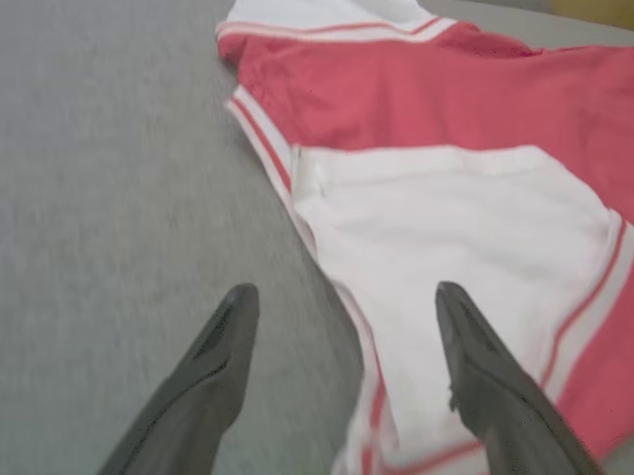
dist the spot at pixel (x=205, y=129) to the spot at pixel (x=153, y=335) (cm) = 9.3
the spot at pixel (x=153, y=335) distance from lens (cm) = 13.4
the spot at pixel (x=275, y=240) observed depth (cm) = 16.3
the spot at pixel (x=474, y=100) camera range (cm) = 24.2
